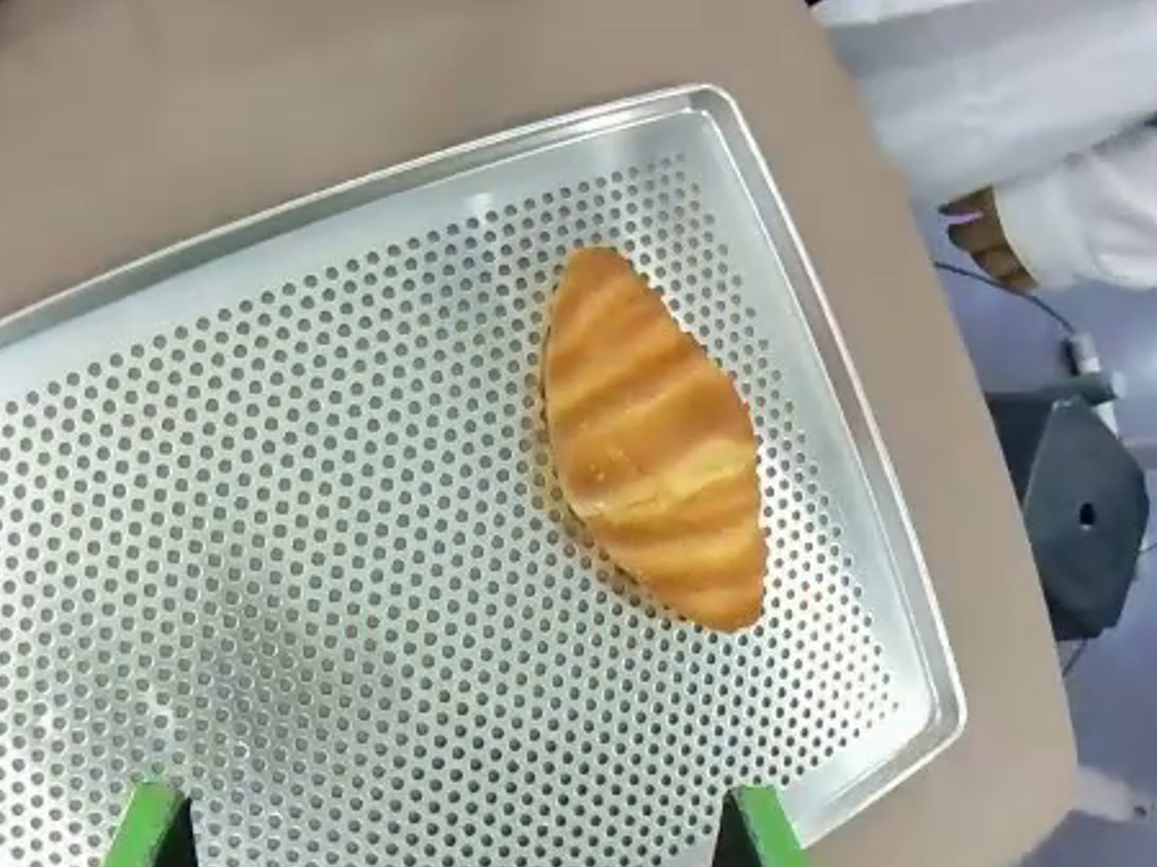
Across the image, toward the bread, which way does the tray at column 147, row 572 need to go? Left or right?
right
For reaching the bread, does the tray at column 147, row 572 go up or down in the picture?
up
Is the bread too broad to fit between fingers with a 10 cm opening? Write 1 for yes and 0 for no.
0
